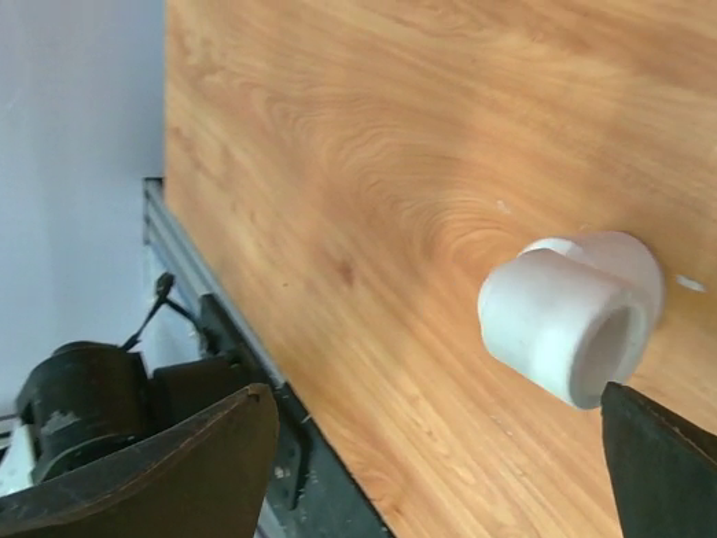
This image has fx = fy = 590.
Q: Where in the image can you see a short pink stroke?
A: I can't answer that: there isn't a short pink stroke in the photo.
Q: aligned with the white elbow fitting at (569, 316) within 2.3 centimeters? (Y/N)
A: N
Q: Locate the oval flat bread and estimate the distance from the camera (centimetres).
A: I can't tell, because I don't see any oval flat bread.
